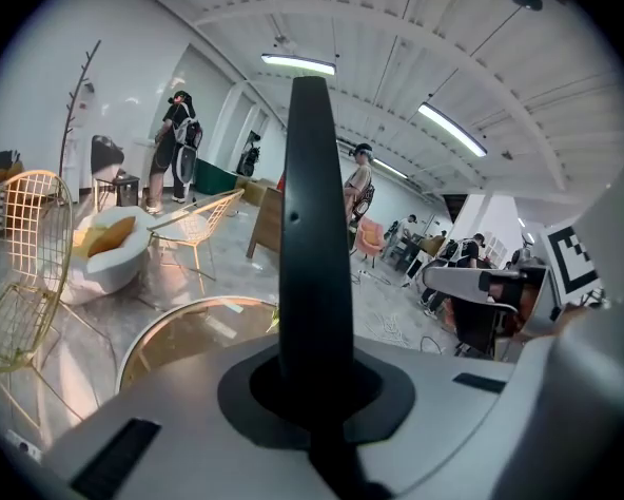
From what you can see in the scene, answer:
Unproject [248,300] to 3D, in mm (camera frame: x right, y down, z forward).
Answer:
(-231, 183, 540)

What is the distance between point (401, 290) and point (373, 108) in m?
3.440

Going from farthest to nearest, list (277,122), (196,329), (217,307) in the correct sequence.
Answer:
(277,122) → (217,307) → (196,329)

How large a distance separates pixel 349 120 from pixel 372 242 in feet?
10.053

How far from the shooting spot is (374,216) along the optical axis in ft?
15.857

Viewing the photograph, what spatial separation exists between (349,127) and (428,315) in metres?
4.670

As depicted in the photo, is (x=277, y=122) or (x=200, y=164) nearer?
(x=200, y=164)

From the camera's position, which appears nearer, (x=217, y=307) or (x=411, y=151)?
(x=217, y=307)

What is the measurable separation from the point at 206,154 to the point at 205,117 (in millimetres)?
822

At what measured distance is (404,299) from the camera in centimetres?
236.0

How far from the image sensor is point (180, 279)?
940 mm

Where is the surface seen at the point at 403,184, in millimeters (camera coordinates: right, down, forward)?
(2916, -2104, 4484)

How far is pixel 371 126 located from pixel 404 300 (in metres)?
3.768

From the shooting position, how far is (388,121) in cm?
236.9

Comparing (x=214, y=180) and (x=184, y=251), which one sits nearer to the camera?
(x=184, y=251)

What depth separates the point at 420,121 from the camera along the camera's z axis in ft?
6.710

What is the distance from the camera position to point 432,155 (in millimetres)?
2760

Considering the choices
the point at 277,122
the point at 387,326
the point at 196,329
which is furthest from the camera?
the point at 277,122

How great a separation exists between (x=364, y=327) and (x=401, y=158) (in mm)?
4605

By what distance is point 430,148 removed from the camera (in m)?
2.547

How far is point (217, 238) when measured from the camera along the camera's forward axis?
5.334 ft

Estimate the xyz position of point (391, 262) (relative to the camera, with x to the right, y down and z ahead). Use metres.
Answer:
(2.249, 0.344, 4.234)

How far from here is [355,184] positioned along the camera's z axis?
5.325 feet
